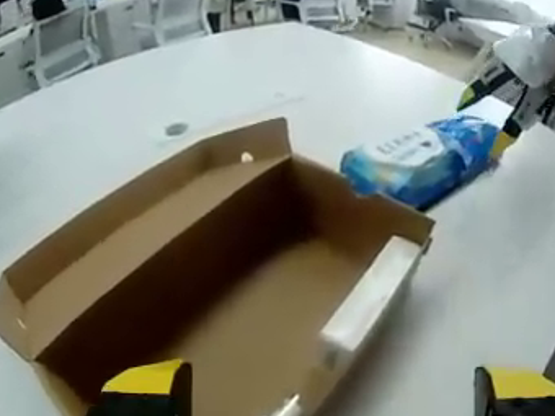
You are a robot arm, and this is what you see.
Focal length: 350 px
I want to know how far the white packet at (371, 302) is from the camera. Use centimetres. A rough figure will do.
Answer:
The distance from the camera to the white packet at (371, 302) is 24 cm.
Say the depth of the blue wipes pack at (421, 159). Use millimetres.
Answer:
The depth of the blue wipes pack at (421, 159) is 370 mm.
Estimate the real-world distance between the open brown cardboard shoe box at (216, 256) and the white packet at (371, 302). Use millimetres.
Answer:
Taking depth into account, the open brown cardboard shoe box at (216, 256) and the white packet at (371, 302) are 140 mm apart.
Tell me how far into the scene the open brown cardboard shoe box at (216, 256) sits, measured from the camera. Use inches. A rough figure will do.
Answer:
Measured from the camera, the open brown cardboard shoe box at (216, 256) is 12 in away.
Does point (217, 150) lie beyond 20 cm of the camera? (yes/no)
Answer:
Yes
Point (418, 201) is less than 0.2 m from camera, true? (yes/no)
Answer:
No
